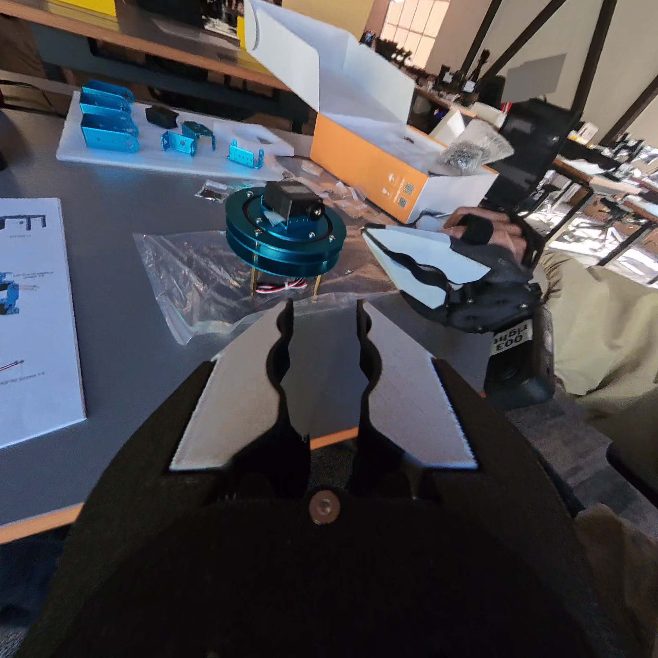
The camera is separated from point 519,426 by 1276 mm.
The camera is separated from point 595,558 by 284 mm.
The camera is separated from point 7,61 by 1573 mm.
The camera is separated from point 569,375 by 304 mm.
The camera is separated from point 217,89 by 1096 mm.
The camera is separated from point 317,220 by 272 mm.
